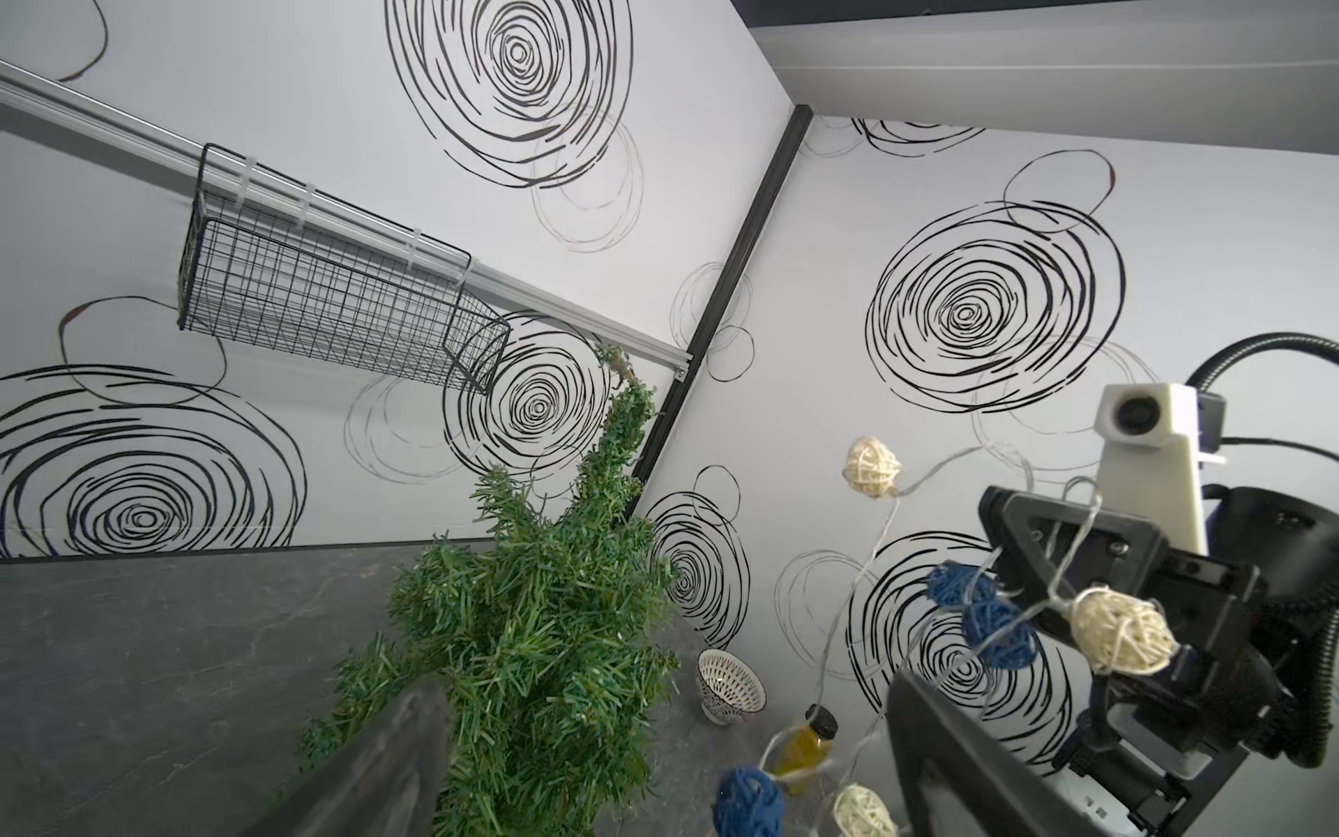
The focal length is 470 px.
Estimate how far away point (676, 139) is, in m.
0.793
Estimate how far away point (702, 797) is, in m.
0.576
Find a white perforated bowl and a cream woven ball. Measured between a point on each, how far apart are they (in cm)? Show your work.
White perforated bowl: at (727, 681), depth ≈ 74.3 cm
Cream woven ball: at (1123, 635), depth ≈ 20.2 cm
Offset in the image plane ≈ 31.3 cm
Depth offset = 74.3 − 20.2 = 54.1 cm
Distance = √(offset in the image plane² + depth offset²) = √(31.3² + 54.1²) = 62.5 cm
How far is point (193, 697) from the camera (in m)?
0.429
